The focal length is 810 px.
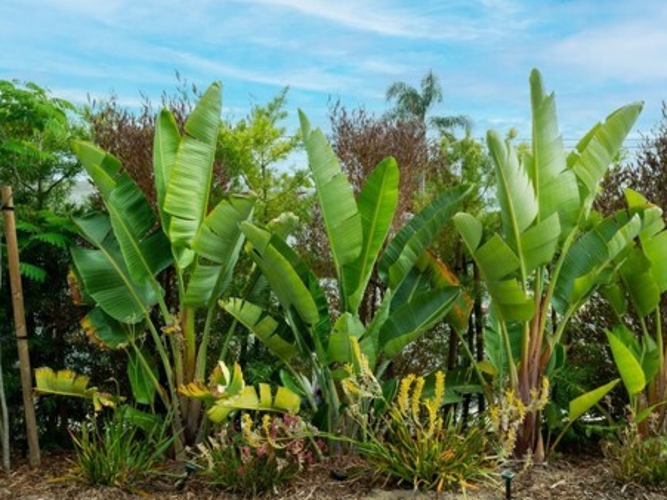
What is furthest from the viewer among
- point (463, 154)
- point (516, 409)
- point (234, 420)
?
point (463, 154)

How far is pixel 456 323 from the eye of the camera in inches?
226

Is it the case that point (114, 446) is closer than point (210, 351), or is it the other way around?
point (114, 446)

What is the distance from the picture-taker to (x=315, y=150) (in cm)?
520

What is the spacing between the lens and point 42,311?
616 cm

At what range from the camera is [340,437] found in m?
5.30

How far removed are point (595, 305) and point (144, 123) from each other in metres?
3.73

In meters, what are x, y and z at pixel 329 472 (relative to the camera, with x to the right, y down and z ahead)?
(-0.03, 1.41, 5.11)

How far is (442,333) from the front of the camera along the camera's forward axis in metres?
6.48

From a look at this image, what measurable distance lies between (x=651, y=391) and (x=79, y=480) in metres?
3.93

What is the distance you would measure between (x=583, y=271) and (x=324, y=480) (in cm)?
222

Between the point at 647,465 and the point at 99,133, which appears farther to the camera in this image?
the point at 99,133

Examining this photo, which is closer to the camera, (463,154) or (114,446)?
(114,446)

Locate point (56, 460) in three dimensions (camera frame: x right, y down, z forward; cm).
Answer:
(-202, 154, 588)

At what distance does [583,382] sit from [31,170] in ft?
14.6

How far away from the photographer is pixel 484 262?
4967mm

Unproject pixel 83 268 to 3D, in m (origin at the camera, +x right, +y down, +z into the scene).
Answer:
(-1.69, 0.12, 5.43)

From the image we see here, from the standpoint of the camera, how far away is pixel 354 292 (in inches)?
212

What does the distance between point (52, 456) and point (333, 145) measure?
324 centimetres

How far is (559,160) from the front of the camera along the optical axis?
17.6ft

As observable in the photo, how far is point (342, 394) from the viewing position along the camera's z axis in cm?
545

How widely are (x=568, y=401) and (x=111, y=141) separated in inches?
153

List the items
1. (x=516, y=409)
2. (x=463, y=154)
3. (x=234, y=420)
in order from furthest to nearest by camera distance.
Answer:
(x=463, y=154) → (x=234, y=420) → (x=516, y=409)
